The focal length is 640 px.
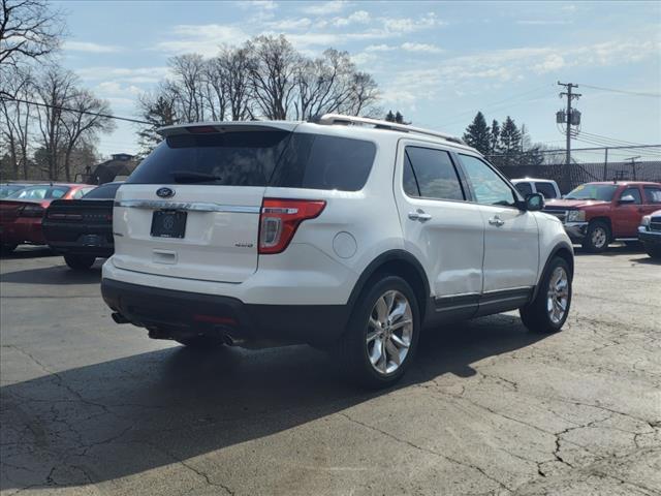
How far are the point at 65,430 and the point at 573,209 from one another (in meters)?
14.8

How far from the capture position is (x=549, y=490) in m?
3.21

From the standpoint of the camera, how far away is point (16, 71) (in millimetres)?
39781

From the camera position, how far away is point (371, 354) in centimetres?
461

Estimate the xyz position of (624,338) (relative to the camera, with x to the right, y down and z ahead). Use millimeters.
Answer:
(2973, 914, 6453)

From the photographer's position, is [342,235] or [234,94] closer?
[342,235]

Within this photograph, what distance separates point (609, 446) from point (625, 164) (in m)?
26.3

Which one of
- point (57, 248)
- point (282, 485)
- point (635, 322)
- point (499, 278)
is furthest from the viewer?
point (57, 248)

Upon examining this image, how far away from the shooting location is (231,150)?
14.5 feet

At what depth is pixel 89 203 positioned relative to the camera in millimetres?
10461

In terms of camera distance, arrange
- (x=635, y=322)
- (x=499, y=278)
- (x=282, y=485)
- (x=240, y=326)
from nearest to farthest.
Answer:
(x=282, y=485) → (x=240, y=326) → (x=499, y=278) → (x=635, y=322)

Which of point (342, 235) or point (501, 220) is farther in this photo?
point (501, 220)

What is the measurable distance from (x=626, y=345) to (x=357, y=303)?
3208mm

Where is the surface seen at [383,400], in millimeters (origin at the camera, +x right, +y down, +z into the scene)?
(376, 1078, 4512)

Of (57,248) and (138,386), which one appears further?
(57,248)

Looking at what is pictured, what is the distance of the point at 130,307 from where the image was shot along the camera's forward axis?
4496mm

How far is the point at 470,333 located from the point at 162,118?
65752 mm

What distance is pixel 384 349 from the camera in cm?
472

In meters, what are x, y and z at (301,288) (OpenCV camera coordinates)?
(-0.19, 0.26, 4.08)

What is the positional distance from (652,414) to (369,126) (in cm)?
290

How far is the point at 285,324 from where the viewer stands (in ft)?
13.4

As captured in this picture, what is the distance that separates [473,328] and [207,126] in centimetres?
394

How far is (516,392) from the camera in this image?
4727mm
